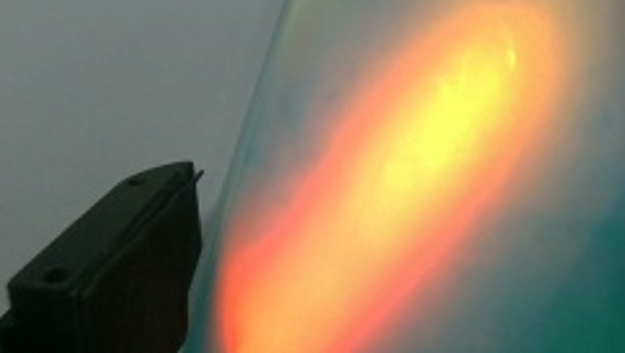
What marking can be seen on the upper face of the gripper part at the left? Small round holes or recesses can be seen on its upper face.
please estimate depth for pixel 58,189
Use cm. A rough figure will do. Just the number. 11
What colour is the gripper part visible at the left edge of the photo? The gripper part is black.
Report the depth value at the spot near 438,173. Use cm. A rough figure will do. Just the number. 10
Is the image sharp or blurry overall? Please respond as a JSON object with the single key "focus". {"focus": "blurry"}
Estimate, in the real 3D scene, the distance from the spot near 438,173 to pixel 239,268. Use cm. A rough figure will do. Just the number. 4
